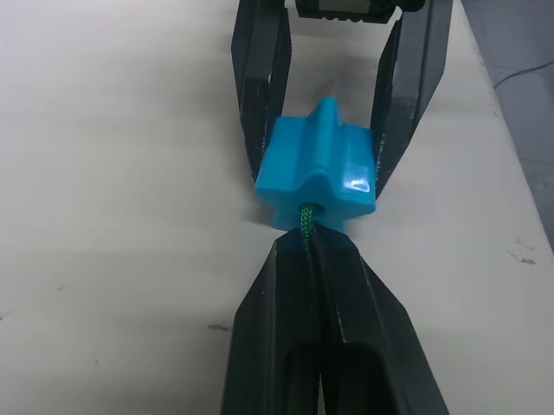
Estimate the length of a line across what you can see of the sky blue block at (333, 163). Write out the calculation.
True size ≈ 3.2 cm
Edge pixels: (262, 162), (375, 164)
Apparent size = sqrt((375 - 262)^2 + (164 - 162)^2) = 113 px
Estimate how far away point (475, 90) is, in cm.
14.8
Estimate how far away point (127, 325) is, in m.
0.090
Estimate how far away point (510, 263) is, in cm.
10.5
